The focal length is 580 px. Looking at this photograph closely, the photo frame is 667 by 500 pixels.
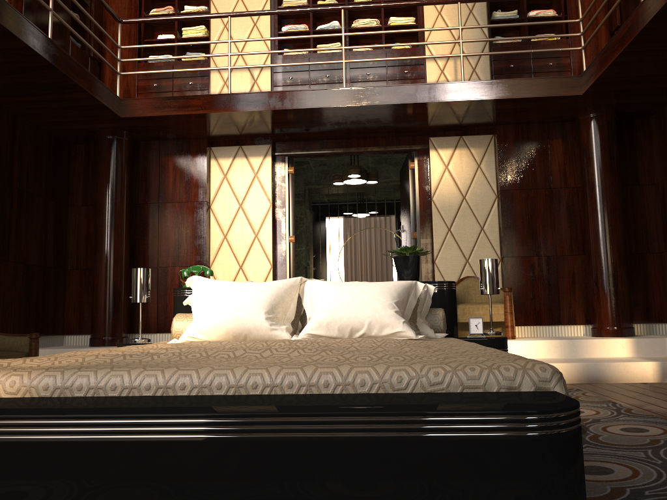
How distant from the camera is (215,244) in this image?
5.45 metres

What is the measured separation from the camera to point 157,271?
5373mm

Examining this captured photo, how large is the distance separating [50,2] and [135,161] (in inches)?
69.9

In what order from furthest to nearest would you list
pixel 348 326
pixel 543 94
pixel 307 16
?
pixel 307 16, pixel 543 94, pixel 348 326

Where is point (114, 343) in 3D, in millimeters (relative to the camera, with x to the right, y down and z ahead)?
(-1881, 804, 4971)

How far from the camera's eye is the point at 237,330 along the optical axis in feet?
7.73

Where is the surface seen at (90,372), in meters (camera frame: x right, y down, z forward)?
(-0.52, 0.26, 1.23)

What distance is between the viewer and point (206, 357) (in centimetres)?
147

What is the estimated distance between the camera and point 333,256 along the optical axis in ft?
23.9

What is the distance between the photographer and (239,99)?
4824 millimetres

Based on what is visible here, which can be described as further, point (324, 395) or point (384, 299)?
point (384, 299)

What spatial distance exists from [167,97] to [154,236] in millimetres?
1311

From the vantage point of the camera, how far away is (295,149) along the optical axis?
18.5 ft

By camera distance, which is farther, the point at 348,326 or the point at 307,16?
the point at 307,16

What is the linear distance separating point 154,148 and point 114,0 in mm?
1692

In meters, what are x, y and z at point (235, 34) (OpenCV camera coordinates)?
(-0.96, -2.12, 5.68)

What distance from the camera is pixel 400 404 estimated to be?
0.98 meters

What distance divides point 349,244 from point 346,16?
2.73 m

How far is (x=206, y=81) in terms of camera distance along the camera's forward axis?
5.72 metres

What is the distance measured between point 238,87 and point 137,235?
1.72 meters

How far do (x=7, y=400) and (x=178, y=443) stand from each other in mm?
461

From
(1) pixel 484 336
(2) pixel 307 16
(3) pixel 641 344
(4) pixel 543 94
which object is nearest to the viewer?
(1) pixel 484 336

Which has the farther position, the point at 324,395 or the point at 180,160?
the point at 180,160
